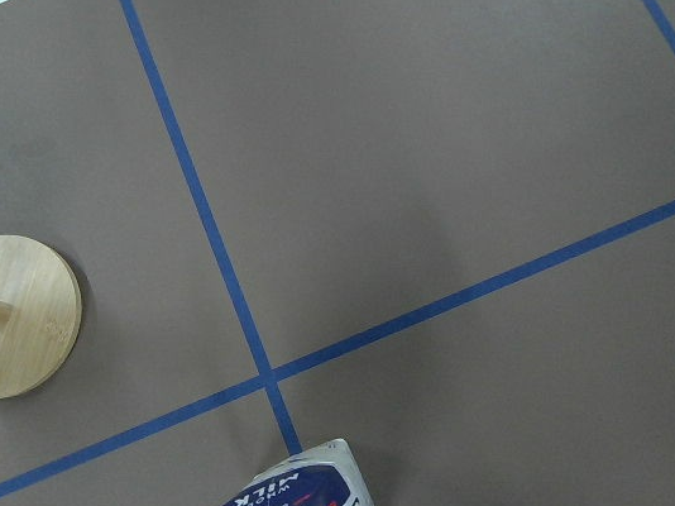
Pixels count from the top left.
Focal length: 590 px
**Question:** How far does point (295, 329) lie from the point of view of this shot?
**Answer:** 447 mm

**Question:** How far does point (415, 299) sit from point (295, 329)?
**Answer:** 94 mm

**Question:** How far into the scene is point (29, 382), counting from the camera?
**Answer:** 436 mm

**Question:** Depth estimate for point (415, 299), please.
**Answer:** 446 mm

**Question:** I want to know how far point (425, 371) is from the camera.
**Answer:** 436 mm

